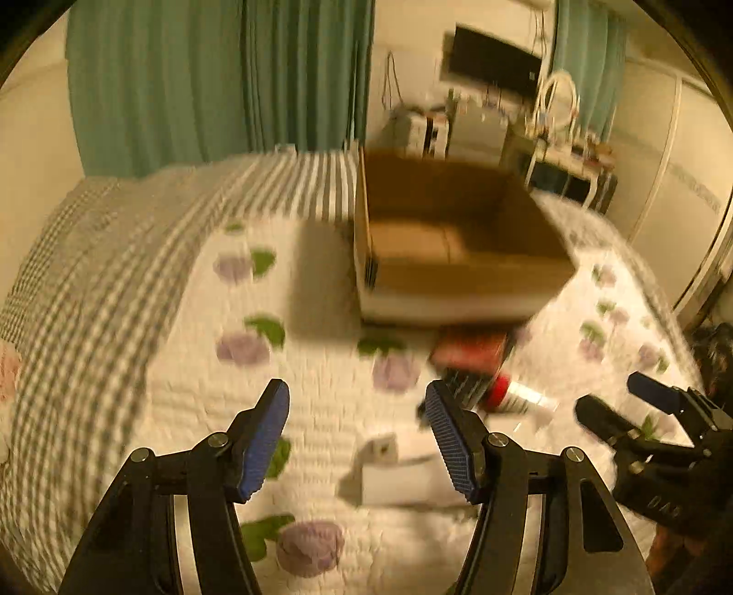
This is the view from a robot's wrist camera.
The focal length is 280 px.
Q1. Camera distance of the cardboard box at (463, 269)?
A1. 8.0 inches

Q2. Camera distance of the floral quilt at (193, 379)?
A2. 8.0 inches

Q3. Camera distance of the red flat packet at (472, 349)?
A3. 10.6 inches

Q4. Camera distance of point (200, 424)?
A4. 7.1 inches

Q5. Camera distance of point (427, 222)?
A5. 15.1 inches

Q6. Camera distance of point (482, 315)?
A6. 10.3 inches

